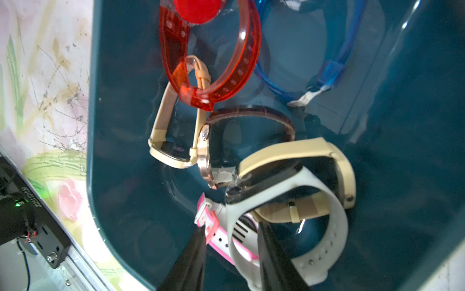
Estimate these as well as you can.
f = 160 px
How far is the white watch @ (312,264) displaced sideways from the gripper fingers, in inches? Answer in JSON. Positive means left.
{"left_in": -1.9}
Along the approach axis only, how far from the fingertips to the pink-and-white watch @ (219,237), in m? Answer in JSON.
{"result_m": 0.010}
